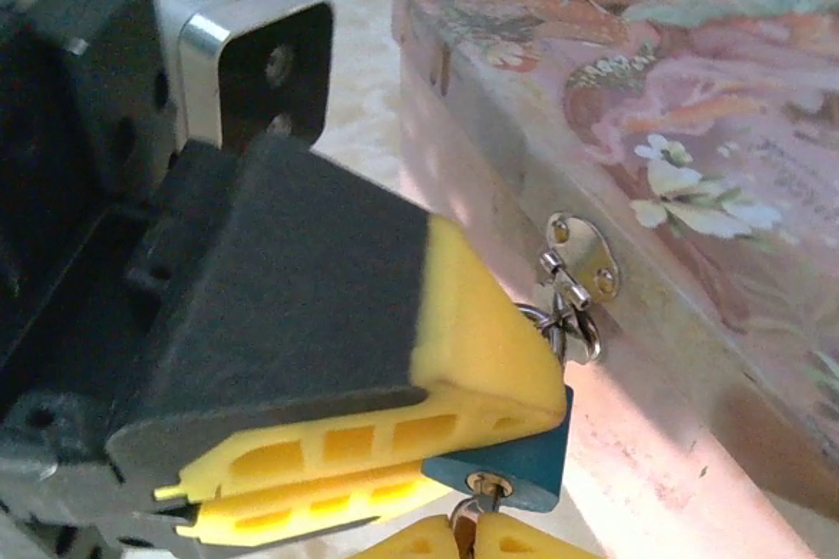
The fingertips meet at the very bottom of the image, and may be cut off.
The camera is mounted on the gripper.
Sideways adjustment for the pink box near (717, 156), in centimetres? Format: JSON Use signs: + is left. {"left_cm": -5.7}
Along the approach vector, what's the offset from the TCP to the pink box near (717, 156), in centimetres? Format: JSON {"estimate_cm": 6.1}
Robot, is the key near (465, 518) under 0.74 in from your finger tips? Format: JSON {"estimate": true}
